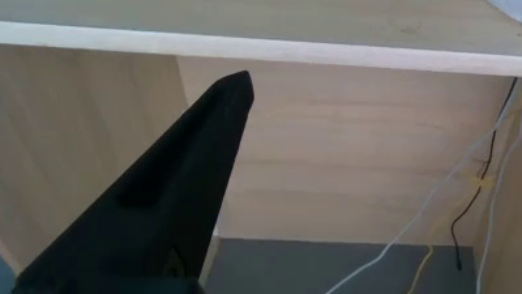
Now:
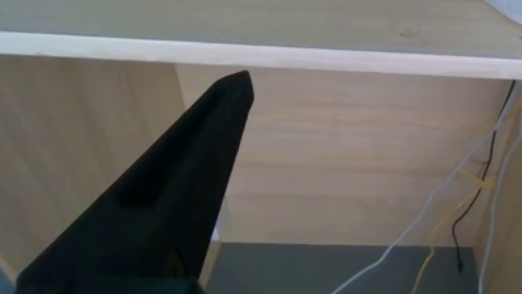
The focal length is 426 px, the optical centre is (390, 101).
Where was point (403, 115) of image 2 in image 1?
[404, 113]
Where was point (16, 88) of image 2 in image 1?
[20, 79]
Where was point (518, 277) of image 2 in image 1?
[516, 276]
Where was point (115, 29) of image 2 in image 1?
[119, 21]
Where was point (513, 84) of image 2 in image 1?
[514, 82]
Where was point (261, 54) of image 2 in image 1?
[263, 47]
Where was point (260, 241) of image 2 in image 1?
[259, 237]
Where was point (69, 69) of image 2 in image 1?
[73, 62]
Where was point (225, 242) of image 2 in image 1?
[224, 238]
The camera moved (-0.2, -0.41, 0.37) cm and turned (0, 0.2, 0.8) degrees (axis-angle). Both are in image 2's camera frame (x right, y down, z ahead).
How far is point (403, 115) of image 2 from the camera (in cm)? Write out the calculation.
Match in image 1: (404, 113)
Lens distortion: small
With the camera's turn undone = (404, 113) rotated by (0, -0.2, -0.8) degrees = (403, 113)
Shift in y = 113 - 115 = -2 px, too small to triangulate
Depth: about 95.7 cm
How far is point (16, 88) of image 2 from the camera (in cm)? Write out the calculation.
Match in image 1: (20, 79)
Lens distortion: small
With the camera's turn undone = (20, 79) rotated by (0, -0.2, -0.8) degrees = (17, 84)
Shift in y = 84 - 88 = -4 px, too small to triangulate
Depth: about 49.3 cm
